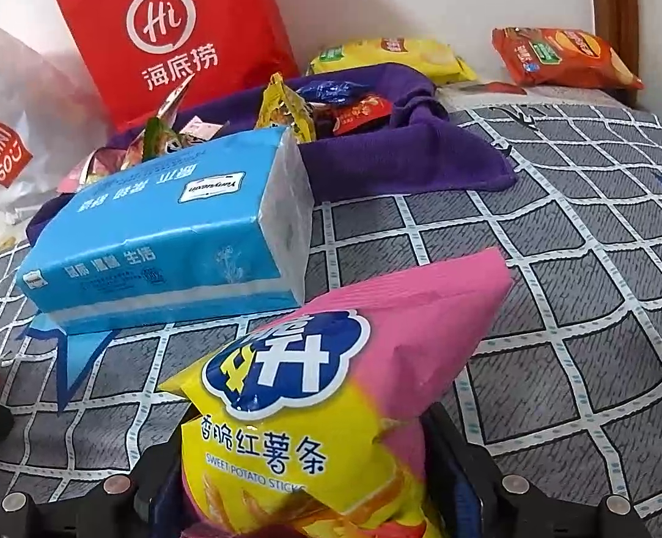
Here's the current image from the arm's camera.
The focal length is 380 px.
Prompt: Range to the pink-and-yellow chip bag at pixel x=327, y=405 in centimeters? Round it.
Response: 7 cm.

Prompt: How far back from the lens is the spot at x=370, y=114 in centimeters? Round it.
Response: 27 cm.

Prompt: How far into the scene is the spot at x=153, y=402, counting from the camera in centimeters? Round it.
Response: 14 cm.

